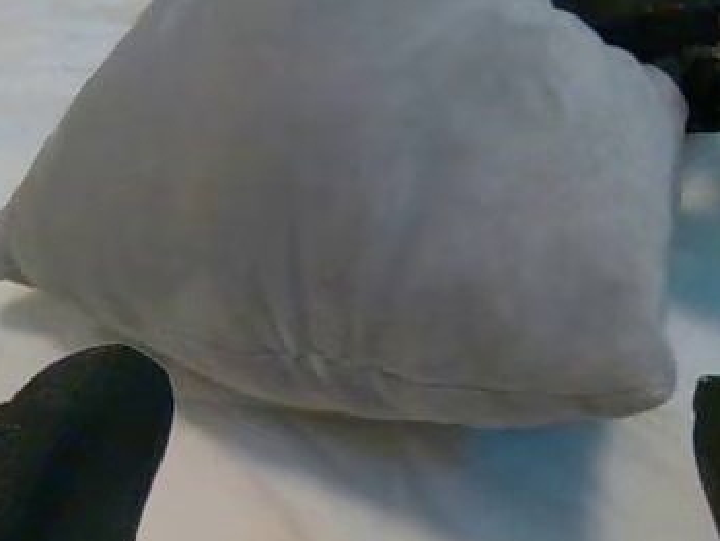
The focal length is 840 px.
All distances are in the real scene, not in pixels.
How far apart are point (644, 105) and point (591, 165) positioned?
0.127 feet

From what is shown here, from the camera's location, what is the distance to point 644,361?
0.611ft

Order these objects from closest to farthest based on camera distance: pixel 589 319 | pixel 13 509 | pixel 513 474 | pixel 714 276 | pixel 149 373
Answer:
pixel 13 509 < pixel 149 373 < pixel 589 319 < pixel 513 474 < pixel 714 276

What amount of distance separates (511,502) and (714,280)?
0.131 meters

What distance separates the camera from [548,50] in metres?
0.219

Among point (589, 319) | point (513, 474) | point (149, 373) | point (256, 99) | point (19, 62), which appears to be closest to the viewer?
point (149, 373)

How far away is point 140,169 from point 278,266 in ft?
0.186

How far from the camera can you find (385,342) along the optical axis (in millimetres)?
212

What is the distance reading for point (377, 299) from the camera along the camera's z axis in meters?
0.208

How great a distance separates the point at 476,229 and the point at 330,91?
2.21 inches

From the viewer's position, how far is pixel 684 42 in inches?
10.35

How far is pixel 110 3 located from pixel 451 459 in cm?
38.8

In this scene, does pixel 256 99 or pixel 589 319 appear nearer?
pixel 589 319

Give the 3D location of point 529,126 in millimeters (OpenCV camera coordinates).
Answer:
(42, -35, 207)

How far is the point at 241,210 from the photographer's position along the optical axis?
0.228 meters

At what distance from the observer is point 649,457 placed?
11.06 inches

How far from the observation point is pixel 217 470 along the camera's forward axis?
0.286m

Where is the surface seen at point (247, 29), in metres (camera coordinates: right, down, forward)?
(-0.031, -0.067, 0.240)

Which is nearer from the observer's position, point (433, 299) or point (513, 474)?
point (433, 299)

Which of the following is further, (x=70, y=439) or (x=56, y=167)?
(x=56, y=167)

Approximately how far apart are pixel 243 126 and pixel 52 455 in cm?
16.7

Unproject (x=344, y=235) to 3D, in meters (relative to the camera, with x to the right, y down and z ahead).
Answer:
(-0.004, -0.008, 0.212)

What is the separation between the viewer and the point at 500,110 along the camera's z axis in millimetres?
210
